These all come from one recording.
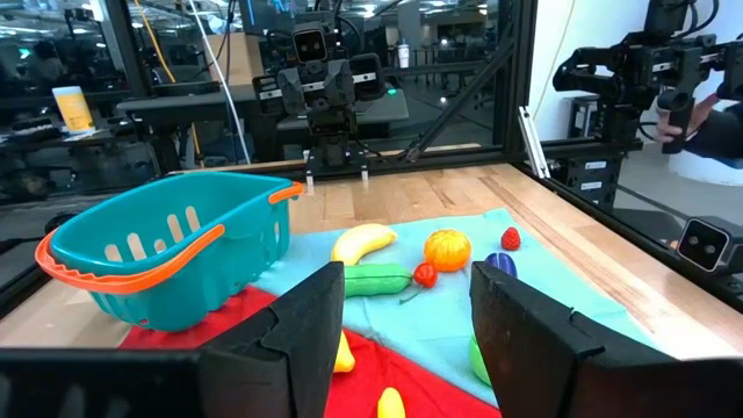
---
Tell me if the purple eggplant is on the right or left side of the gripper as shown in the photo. Right.
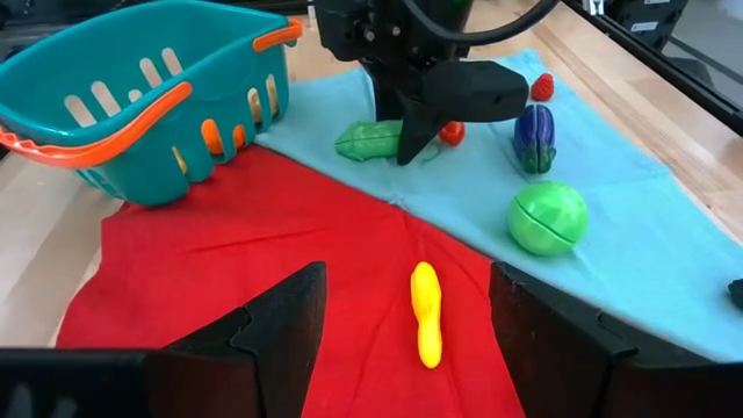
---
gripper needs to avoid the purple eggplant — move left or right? Left.
